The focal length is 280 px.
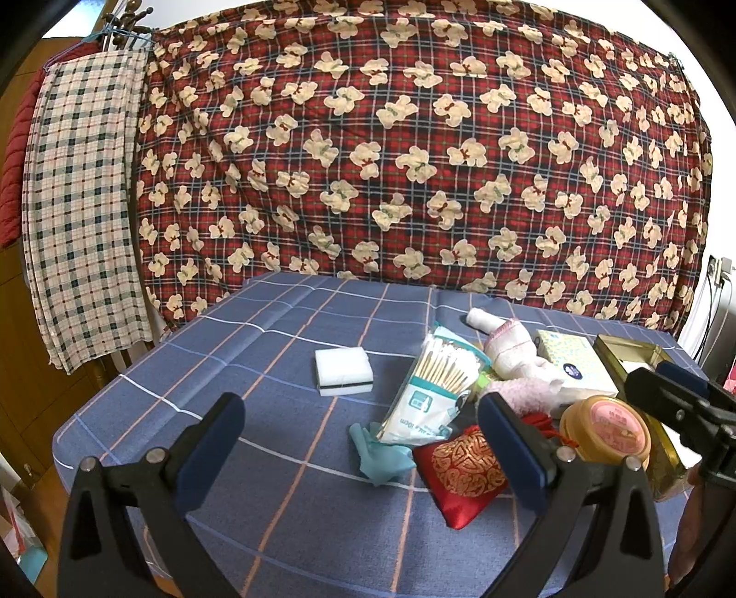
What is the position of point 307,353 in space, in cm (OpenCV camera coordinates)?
(-6.8, 4.9, 35.7)

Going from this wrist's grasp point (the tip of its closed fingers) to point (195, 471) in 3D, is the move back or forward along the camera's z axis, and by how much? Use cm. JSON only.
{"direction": "back", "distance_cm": 6.7}

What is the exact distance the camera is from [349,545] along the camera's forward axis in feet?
0.473

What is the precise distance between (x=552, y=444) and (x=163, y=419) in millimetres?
309

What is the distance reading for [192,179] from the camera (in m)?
0.593

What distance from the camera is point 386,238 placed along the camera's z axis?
55.2cm

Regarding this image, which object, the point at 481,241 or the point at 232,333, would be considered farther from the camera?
the point at 481,241

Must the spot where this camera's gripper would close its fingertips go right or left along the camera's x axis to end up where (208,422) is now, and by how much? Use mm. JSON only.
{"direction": "left", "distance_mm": 50}

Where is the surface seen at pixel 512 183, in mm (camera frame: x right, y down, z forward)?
(294, -253, 443)

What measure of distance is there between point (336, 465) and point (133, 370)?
29.1 cm

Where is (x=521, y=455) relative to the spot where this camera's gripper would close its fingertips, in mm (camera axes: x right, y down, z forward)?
(50, 9, -62)

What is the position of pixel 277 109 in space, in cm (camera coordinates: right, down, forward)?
(-17.4, -43.4, 46.0)

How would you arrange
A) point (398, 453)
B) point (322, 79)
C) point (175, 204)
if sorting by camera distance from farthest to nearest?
1. point (175, 204)
2. point (322, 79)
3. point (398, 453)

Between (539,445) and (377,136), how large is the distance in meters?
0.546

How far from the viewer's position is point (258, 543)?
13.6 cm

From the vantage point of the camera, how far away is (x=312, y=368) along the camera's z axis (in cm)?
32.9

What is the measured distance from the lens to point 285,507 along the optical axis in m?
0.168

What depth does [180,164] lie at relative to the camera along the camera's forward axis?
571 millimetres

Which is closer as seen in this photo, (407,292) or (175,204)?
(407,292)

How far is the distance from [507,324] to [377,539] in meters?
0.246

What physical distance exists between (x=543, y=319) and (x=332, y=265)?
18.72 inches

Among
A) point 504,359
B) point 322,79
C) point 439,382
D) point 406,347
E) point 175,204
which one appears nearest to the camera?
point 439,382

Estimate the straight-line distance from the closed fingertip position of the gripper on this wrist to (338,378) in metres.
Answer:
0.156

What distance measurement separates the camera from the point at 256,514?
0.518ft

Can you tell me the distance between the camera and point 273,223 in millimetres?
609

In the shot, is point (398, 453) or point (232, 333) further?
point (232, 333)

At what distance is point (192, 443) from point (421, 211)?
531mm
